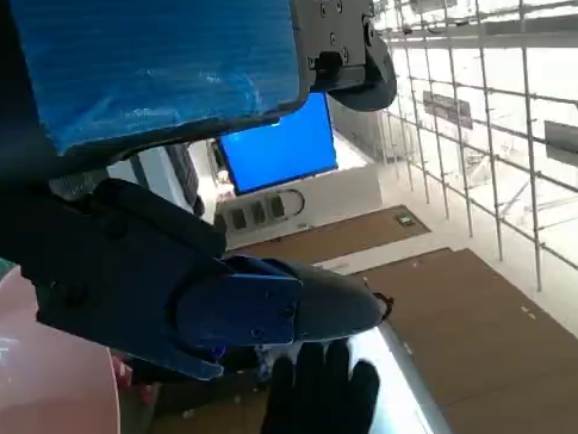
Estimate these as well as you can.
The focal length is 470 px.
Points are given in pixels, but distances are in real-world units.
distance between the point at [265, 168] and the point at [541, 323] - 2.13 m
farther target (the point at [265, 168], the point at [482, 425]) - the point at [482, 425]
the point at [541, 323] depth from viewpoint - 2.68 m
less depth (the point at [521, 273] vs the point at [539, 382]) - the point at [539, 382]
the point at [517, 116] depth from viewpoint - 3.21 m
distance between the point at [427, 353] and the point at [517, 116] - 1.79 m
